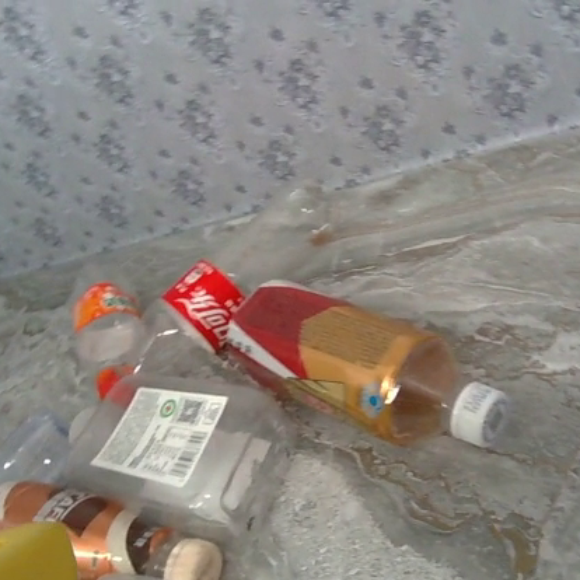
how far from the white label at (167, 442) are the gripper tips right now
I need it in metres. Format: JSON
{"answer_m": 0.264}
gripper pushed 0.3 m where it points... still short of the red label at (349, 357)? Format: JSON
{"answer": false}
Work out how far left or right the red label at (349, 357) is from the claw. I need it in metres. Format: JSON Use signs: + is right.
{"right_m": 0.007}
